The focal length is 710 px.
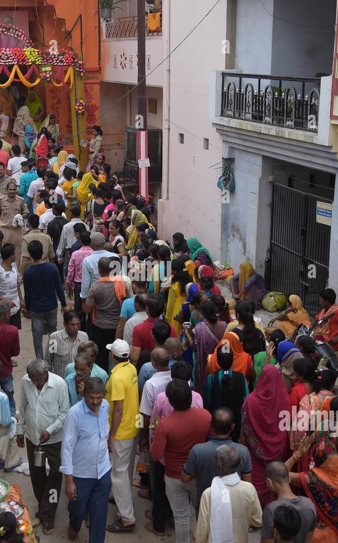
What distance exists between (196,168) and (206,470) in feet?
34.0

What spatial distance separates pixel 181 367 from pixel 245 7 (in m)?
8.80

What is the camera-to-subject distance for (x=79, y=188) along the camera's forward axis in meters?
13.8

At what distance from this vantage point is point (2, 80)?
21.0m

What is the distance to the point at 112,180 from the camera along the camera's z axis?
608 inches

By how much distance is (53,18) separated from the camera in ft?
69.3

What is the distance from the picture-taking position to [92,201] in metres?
13.0

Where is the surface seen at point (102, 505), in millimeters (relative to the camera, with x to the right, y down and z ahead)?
(-548, 1930, 5815)

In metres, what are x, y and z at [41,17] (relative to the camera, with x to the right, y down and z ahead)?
(-3.80, -7.56, 21.45)

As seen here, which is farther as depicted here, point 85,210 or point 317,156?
point 85,210

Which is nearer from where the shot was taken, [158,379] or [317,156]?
[158,379]

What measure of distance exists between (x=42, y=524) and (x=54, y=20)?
1778 centimetres

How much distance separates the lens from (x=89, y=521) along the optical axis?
585 cm

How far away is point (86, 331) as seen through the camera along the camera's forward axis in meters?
9.41

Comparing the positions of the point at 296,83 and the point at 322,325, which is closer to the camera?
the point at 322,325

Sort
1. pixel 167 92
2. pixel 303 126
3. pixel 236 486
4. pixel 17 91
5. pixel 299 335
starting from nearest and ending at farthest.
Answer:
1. pixel 236 486
2. pixel 299 335
3. pixel 303 126
4. pixel 167 92
5. pixel 17 91

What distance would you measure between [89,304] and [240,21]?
22.8 feet

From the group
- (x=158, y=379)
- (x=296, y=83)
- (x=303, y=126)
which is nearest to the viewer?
(x=158, y=379)

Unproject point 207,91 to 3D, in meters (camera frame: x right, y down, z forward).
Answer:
(0.74, -3.51, 14.17)

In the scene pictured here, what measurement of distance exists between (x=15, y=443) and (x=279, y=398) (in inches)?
115

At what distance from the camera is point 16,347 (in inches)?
298

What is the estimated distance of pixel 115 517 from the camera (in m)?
6.50

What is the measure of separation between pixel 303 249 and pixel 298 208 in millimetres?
729
